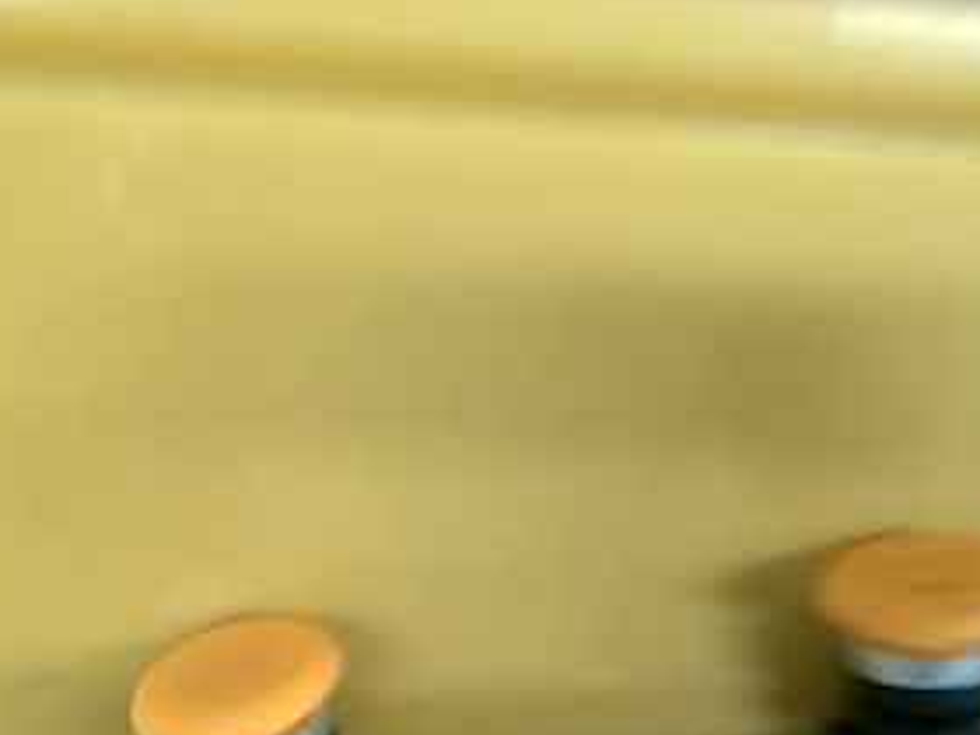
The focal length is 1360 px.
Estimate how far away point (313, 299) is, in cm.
24.3
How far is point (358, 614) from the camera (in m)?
0.264
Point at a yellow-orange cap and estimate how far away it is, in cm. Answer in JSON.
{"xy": [232, 694], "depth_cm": 24.2}
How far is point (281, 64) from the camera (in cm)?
22.6
